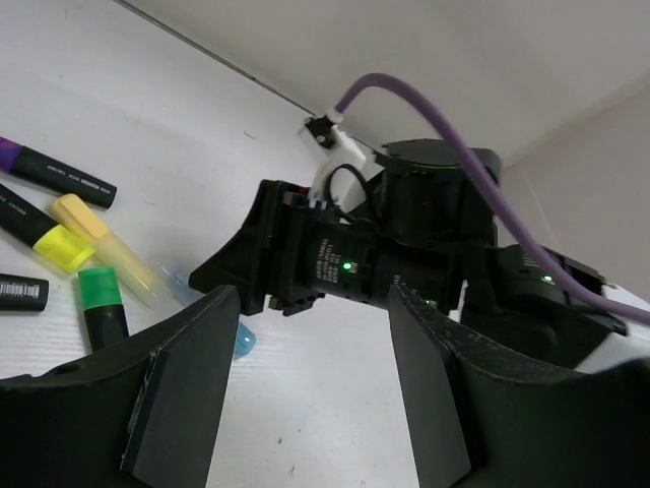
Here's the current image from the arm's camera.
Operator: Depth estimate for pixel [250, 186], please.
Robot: 48.2 centimeters
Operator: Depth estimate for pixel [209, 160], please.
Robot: 45.5 centimeters
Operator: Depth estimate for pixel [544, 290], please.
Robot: 21.7 centimeters
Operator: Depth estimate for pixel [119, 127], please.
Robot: 39.2 centimeters
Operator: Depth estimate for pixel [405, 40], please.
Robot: 59.7 centimeters
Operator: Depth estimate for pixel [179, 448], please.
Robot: 9.1 centimeters
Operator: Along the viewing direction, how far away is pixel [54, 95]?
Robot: 36.0 centimeters
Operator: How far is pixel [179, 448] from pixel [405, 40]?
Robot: 64.2 centimeters
